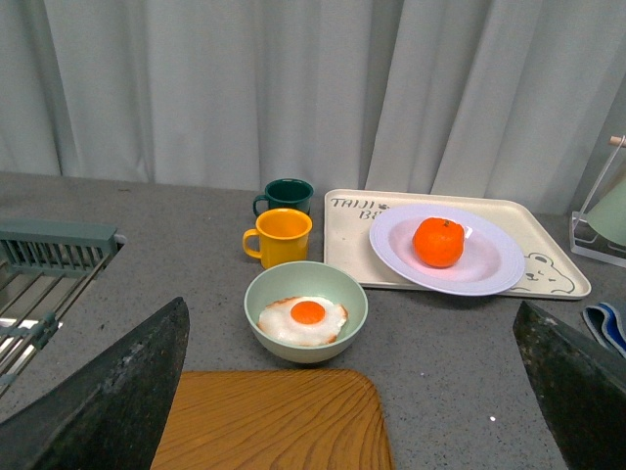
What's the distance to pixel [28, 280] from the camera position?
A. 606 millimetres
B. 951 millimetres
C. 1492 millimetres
A
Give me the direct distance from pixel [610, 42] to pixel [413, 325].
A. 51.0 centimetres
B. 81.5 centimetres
A
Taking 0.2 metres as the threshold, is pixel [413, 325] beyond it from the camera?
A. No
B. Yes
B
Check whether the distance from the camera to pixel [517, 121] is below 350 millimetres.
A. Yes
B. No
B
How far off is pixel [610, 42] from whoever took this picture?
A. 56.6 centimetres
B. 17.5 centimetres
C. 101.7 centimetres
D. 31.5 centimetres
A
